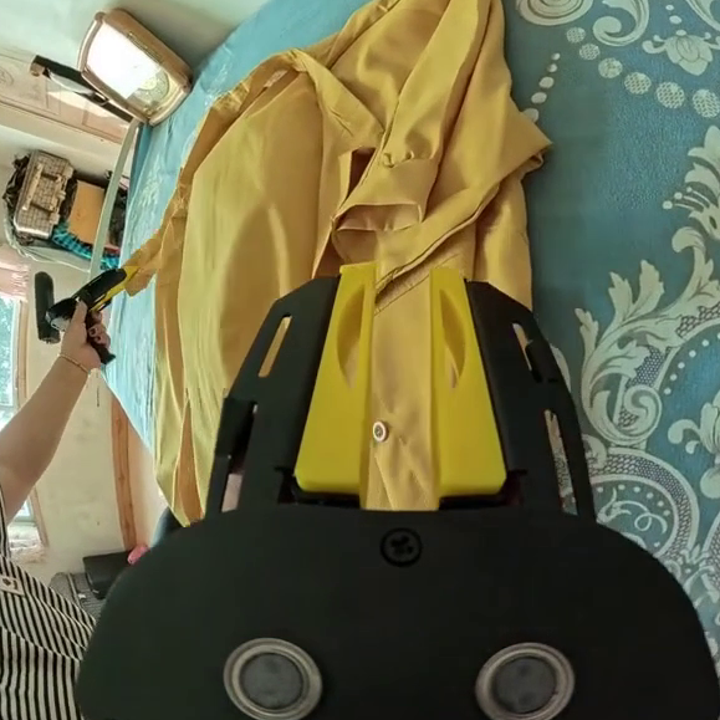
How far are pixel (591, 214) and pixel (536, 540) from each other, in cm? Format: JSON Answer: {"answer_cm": 17.7}
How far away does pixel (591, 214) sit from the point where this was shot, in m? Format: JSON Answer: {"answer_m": 0.152}
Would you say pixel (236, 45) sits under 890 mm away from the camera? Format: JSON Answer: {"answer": true}
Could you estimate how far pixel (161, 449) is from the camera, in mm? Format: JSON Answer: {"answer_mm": 564}
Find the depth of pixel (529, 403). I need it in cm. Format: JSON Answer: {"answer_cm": 7.3}
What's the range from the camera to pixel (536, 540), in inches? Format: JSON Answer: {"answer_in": 2.0}
